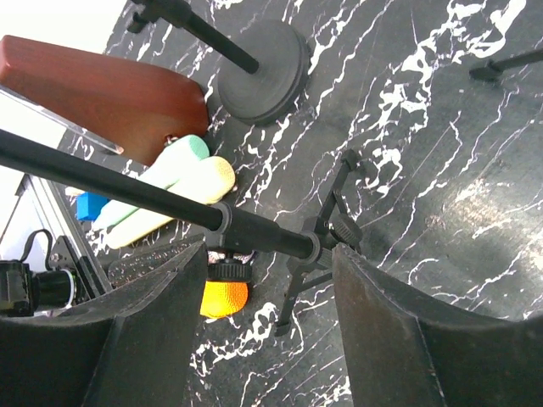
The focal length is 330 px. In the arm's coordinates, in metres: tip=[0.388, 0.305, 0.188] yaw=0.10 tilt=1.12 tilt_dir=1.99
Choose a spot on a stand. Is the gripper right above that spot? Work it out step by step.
Stand: at (263, 74)
Going straight down, the gripper lands at: (323, 253)
Error right in the picture: about -0.102 m
Error up in the picture: about 0.191 m
Picture right, in the arm's axes = (cos(yaw), sin(yaw)) = (cos(0.10), sin(0.10)) = (0.995, 0.100)
Picture up, in the arm's axes = (-sin(yaw), cos(yaw)) = (-0.100, 0.995)
Move = error right * picture right + error up * picture up = -0.102 * (0.995, 0.100) + 0.191 * (-0.100, 0.995) = (-0.121, 0.180) m
Target = tip + move = (0.388, 0.305) + (-0.121, 0.180) = (0.267, 0.485) m
Distance to move = sqrt((-0.121)^2 + 0.180^2) = 0.217 m
Lined up (within 0.02 m)? 0.217 >= 0.02, so no
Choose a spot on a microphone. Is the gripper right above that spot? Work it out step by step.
Microphone: at (189, 150)
Going straight down, the gripper lands at: (323, 253)
Error right in the picture: about -0.192 m
Error up in the picture: about 0.119 m
Picture right, in the arm's axes = (cos(yaw), sin(yaw)) = (cos(0.10), sin(0.10)) = (0.995, 0.100)
Picture up, in the arm's axes = (-sin(yaw), cos(yaw)) = (-0.100, 0.995)
Move = error right * picture right + error up * picture up = -0.192 * (0.995, 0.100) + 0.119 * (-0.100, 0.995) = (-0.203, 0.099) m
Target = tip + move = (0.388, 0.305) + (-0.203, 0.099) = (0.185, 0.404) m
Distance to move = sqrt((-0.203)^2 + 0.099^2) = 0.226 m
Lined up (within 0.02 m)? 0.226 >= 0.02, so no
